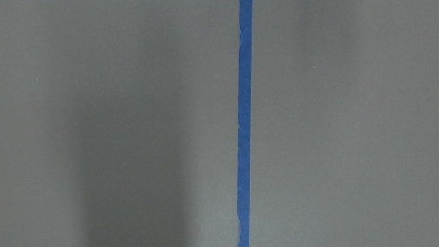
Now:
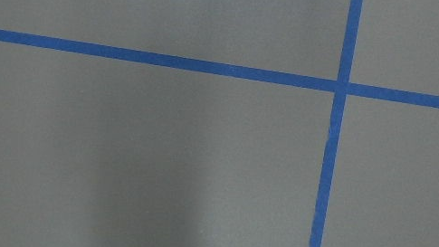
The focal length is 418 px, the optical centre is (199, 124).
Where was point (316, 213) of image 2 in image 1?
[241, 127]
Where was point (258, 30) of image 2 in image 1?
out of view
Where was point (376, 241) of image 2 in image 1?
[310, 146]
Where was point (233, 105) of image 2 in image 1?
[137, 26]
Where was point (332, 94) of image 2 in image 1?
out of view
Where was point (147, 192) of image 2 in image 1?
[64, 133]
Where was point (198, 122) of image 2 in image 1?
[104, 51]
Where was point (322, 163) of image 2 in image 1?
[239, 72]
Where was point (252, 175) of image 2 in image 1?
[168, 98]
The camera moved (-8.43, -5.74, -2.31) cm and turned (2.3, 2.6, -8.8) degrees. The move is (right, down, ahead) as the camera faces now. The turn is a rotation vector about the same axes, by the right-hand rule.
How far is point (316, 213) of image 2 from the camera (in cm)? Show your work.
Same point in image 1: (241, 127)
Lens distortion: small
Corrected for the turn = (241, 127) rotated by (-2.3, -2.6, 8.8) degrees = (220, 149)
Shift in x = 220 - 316 = -96 px
Pixels from centre = 220 - 199 = 21 px
Depth = (focal length * move right - pixels from centre * move ahead) / shift = (418 * (-8.43) - 21 * (-2.31)) / (-96) = (-3523.74 - (-48.51)) / (-96) = -3475.23 / (-96) = 36.2 cm
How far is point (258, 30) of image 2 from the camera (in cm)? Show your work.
Same point in image 1: out of view, so can't triangulate
Depth by eye ≈ 36.1 cm
